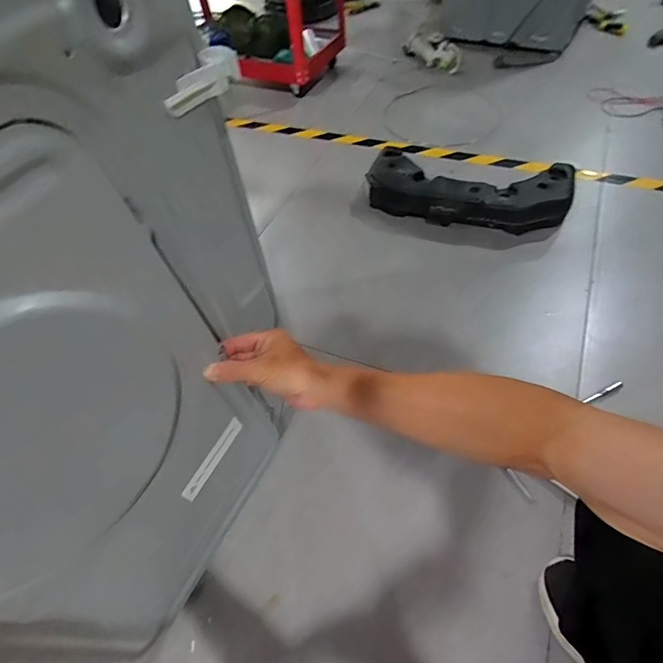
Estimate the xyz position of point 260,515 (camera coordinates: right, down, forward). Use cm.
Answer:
(-11.1, 28.9, 66.5)

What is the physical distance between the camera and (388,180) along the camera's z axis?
1.089 meters

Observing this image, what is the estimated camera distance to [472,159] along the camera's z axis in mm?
1234

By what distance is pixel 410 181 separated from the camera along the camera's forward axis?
1.068 meters

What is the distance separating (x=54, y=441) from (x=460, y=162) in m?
1.196

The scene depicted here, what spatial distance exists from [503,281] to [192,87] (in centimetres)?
72.3

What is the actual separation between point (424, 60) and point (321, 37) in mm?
403

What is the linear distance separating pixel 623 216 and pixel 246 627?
1227 mm

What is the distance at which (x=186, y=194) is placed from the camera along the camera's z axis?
35.5 centimetres

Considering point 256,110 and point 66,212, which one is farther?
point 256,110

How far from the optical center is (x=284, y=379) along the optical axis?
0.413 m

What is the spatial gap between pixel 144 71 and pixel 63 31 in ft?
0.171

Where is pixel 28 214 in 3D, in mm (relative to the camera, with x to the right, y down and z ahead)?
(-172, -66, 249)

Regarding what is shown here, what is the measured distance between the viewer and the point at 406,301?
0.900 m

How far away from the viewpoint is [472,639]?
0.563m

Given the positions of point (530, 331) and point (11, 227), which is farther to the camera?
point (530, 331)

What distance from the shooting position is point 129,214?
30.6cm

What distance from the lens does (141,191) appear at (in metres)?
0.310

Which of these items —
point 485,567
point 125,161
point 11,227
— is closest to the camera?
point 11,227

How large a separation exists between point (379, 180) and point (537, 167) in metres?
0.451

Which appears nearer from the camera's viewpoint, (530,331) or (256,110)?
(530,331)

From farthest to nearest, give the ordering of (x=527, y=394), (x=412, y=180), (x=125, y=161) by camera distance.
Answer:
(x=412, y=180) > (x=527, y=394) > (x=125, y=161)

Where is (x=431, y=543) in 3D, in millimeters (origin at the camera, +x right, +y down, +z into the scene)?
(150, 318, 626)
